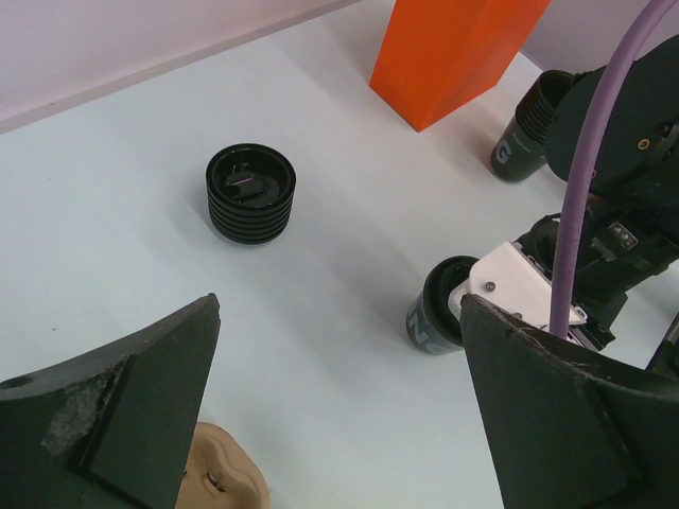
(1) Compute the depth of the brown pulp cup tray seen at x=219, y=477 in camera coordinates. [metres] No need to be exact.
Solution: Approximately 0.33 metres.
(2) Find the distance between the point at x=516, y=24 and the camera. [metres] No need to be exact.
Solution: 0.55 metres from the camera.
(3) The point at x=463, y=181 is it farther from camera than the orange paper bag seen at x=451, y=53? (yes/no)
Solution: Yes.
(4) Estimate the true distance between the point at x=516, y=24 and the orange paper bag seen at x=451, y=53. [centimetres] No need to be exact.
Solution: Just about 13 centimetres.
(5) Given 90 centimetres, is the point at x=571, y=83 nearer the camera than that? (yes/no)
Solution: Yes.
